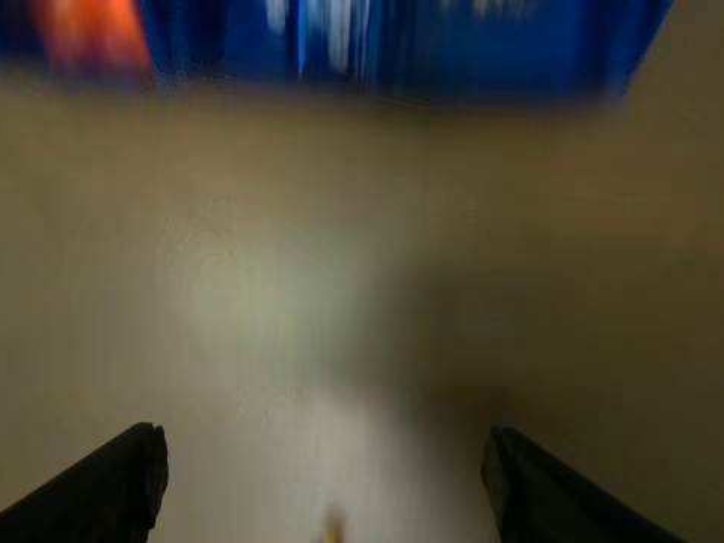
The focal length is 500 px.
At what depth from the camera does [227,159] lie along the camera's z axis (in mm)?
283

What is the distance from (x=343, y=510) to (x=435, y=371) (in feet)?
0.284

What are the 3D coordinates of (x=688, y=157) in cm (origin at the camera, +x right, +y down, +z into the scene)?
(17.2, -6.0, 27.1)

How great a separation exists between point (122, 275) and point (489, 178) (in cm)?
21.5

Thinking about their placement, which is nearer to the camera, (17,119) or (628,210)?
(628,210)

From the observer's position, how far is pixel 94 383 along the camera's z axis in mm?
270

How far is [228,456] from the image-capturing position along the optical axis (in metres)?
0.261

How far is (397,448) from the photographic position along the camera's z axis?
258 mm

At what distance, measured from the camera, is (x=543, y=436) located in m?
0.256

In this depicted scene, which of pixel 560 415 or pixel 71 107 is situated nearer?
pixel 560 415

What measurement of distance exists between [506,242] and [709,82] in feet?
0.455

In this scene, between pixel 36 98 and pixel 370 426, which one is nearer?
pixel 370 426

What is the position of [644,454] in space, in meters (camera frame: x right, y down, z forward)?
(0.140, 0.091, 0.253)

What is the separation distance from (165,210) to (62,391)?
119 mm

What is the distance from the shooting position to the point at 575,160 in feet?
0.899

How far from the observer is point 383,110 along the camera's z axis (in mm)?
282

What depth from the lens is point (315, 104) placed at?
0.285m

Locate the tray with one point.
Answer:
(456, 36)
